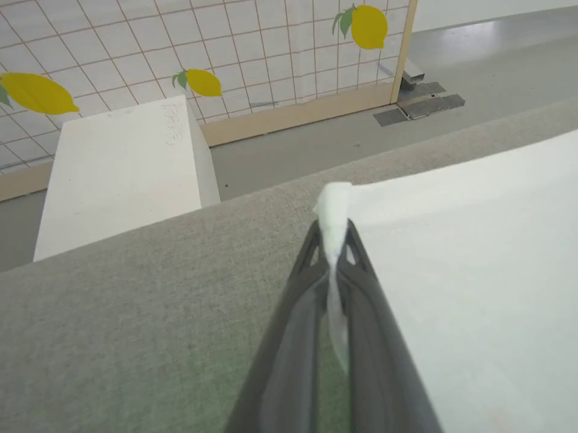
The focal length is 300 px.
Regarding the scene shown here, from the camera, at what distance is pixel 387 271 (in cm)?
13.3

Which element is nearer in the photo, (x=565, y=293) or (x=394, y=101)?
(x=565, y=293)

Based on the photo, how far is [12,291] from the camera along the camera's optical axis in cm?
14.4

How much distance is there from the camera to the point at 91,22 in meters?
0.45

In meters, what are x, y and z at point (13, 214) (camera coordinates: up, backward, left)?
(0.003, -0.661, 0.576)

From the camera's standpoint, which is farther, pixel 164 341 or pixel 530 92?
pixel 530 92

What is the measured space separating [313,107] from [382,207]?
0.58 m

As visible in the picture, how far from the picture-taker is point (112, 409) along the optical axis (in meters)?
0.10

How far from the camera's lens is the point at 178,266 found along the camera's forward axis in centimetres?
13.4

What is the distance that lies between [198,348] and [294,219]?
6.6 cm

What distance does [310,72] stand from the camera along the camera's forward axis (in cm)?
60.2

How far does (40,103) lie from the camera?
525 mm

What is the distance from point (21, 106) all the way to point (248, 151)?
397 millimetres

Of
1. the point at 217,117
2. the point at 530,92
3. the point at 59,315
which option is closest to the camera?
the point at 59,315

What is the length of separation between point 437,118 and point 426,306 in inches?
27.79

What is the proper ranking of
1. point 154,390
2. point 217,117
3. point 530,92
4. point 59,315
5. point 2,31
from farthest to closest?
point 530,92 → point 217,117 → point 2,31 → point 59,315 → point 154,390

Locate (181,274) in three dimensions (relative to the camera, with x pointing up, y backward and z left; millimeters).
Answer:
(-24, -130, 45)

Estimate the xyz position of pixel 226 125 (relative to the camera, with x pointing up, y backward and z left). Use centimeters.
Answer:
(20.1, -65.7, 13.6)

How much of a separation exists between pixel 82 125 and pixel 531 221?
2.198 ft

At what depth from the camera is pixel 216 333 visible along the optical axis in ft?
0.36

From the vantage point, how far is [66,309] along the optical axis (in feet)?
0.42

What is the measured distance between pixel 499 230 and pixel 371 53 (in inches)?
23.16

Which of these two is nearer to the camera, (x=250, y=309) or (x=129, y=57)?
(x=250, y=309)
